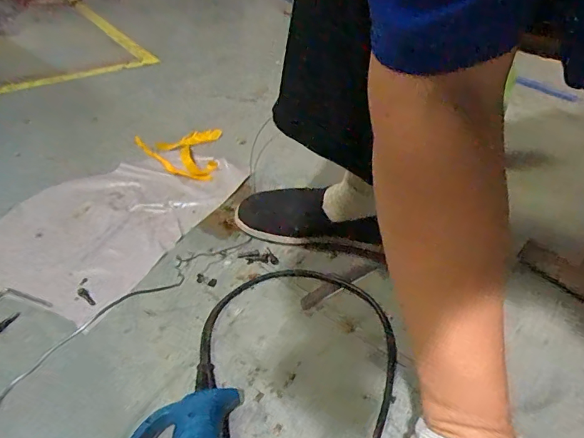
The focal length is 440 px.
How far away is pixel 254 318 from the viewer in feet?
1.726

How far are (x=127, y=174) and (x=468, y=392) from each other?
683 millimetres

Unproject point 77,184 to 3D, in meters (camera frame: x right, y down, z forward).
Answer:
(-0.371, -0.060, 0.768)

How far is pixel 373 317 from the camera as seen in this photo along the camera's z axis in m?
0.515

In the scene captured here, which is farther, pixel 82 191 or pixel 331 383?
pixel 82 191

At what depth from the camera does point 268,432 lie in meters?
0.418

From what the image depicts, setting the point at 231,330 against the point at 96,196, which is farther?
the point at 96,196

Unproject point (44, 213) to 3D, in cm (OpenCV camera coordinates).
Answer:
(-38.5, -0.8, 69.1)

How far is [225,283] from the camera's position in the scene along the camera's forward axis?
578 millimetres

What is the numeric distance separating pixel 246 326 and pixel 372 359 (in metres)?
0.147

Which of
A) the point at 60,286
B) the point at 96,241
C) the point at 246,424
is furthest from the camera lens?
the point at 96,241

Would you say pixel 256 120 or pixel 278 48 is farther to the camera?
pixel 278 48

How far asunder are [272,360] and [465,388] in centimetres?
23.1

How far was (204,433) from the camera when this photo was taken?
38.7 cm

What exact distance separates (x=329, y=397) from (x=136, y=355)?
0.714 ft

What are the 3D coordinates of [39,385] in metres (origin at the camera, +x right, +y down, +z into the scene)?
(-0.264, 0.175, 0.465)

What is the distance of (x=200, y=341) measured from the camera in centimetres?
49.6

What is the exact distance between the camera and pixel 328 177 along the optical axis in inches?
29.60

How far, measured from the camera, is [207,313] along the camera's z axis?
1.774ft

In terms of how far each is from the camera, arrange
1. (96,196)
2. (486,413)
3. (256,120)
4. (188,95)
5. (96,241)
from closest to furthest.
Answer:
(486,413) → (96,241) → (96,196) → (256,120) → (188,95)

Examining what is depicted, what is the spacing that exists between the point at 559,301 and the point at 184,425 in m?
0.437

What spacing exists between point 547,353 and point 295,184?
17.30 inches

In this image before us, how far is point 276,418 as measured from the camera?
429 mm
